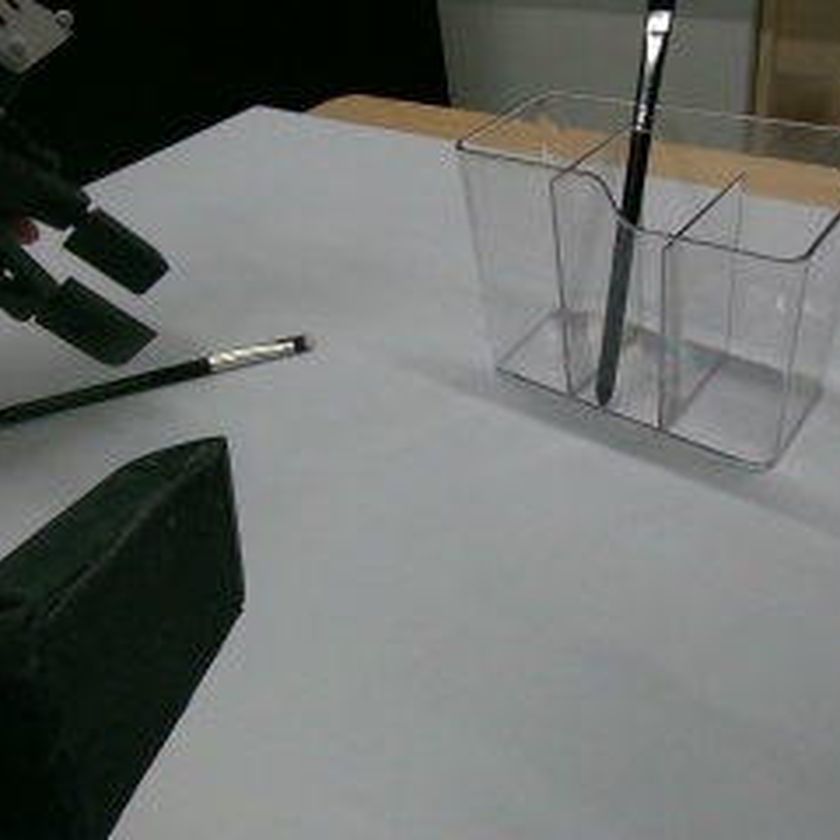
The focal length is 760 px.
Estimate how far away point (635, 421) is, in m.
0.296
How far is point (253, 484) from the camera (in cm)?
29.8
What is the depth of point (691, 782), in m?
0.194
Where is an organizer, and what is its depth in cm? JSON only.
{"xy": [740, 257], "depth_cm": 22.3}
